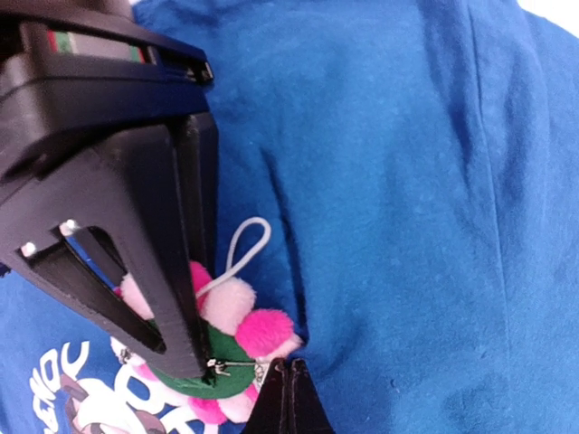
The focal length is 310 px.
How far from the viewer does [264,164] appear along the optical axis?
105 millimetres

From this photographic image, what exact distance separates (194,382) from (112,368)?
2.57 inches

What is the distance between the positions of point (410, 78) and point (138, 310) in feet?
0.390

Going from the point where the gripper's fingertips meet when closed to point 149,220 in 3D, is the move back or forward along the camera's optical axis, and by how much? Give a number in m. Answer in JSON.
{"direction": "back", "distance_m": 0.035}

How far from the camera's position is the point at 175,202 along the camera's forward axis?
0.224 ft

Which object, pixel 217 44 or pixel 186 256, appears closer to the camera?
pixel 186 256

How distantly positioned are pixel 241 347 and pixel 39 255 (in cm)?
7.1

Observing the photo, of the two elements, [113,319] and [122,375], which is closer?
[113,319]

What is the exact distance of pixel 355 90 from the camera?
0.099 meters

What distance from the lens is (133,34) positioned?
0.206 ft

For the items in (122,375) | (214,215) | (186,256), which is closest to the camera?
(186,256)

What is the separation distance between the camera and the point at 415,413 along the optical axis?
0.277 feet

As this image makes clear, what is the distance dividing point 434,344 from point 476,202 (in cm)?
4.7

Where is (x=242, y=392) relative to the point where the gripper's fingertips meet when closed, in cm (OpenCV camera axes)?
(-1.6, 1.3, 0.6)

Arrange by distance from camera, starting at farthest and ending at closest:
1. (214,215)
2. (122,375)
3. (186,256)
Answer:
1. (122,375)
2. (214,215)
3. (186,256)

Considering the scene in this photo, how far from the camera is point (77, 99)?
1.58 inches

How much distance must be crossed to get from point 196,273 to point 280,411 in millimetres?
48

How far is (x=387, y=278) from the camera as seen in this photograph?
0.300 ft

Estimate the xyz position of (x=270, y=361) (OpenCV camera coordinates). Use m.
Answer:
(-0.006, 0.050, 0.095)

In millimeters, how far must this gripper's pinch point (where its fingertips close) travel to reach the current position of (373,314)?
34

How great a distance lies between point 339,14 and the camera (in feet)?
0.335

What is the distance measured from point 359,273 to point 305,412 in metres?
0.046

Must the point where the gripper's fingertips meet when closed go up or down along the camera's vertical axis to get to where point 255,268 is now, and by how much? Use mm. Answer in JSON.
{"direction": "up", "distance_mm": 33}

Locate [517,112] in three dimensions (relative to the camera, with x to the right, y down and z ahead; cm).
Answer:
(7.8, -3.4, 8.0)

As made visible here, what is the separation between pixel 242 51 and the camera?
0.365 ft

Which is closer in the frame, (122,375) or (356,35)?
(356,35)

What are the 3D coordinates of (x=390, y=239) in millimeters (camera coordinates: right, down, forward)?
(32, 8, 93)
